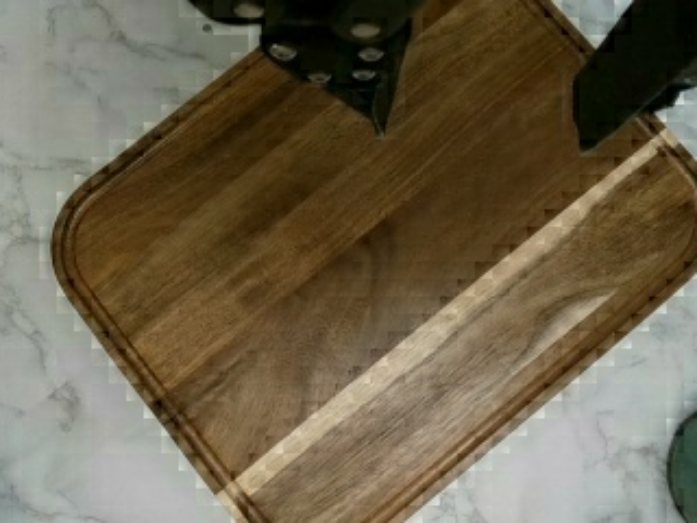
The wooden cutting board at pixel (373, 295) is at a depth of 461 mm.
Going straight from the surface at (432, 297) to the wooden cutting board at pixel (373, 295) covers 40 mm.
The surface at (38, 249) has a depth from the camera of 480 mm.
